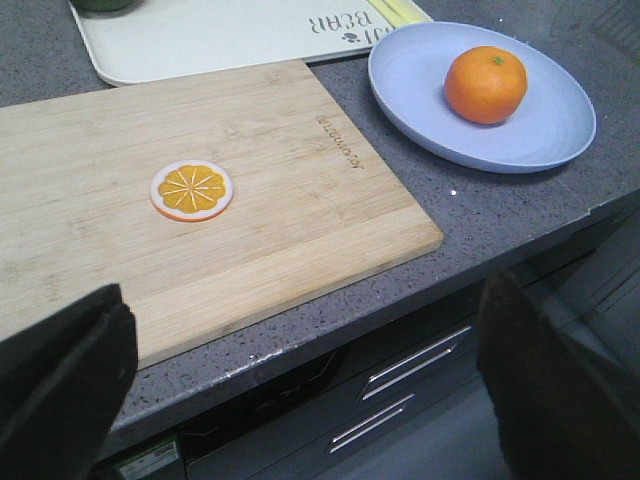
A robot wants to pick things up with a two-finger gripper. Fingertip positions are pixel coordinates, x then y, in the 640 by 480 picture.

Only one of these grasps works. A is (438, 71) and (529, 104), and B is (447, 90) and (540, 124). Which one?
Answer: A

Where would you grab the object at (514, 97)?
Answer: [[440, 76], [526, 102]]

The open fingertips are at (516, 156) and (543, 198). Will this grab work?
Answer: Yes

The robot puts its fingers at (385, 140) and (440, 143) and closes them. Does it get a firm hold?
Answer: No

